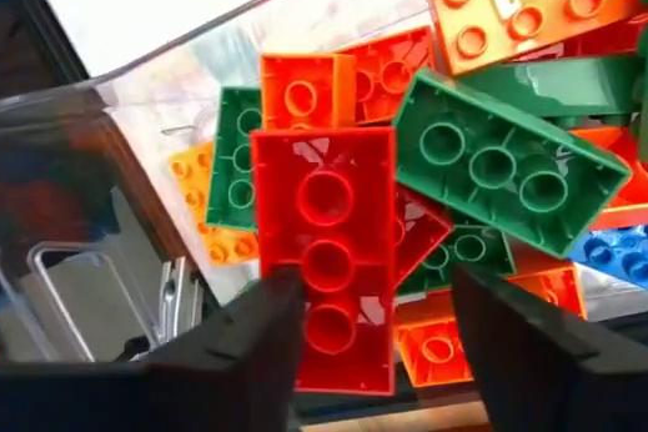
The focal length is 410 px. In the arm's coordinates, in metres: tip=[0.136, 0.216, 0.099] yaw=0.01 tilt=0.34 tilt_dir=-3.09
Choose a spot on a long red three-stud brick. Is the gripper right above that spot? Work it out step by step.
Long red three-stud brick: at (327, 252)
Spot straight below the gripper: (387, 278)
Error right in the image ~ -0.011 m
Error up in the image ~ 0.013 m
Image right, in the arm's axes = (cos(yaw), sin(yaw)) = (cos(0.01), sin(0.01)) = (1.000, 0.010)
Image up, in the arm's axes = (-sin(yaw), cos(yaw)) = (-0.010, 1.000)
Move = error right * image right + error up * image up = -0.011 * (1.000, 0.010) + 0.013 * (-0.010, 1.000) = (-0.011, 0.013) m
New position = tip + move = (0.136, 0.216) + (-0.011, 0.013) = (0.125, 0.229) m
Distance to move = sqrt((-0.011)**2 + 0.013**2) = 0.017 m
Lined up (within 0.02 m)? 0.017 < 0.02, so yes
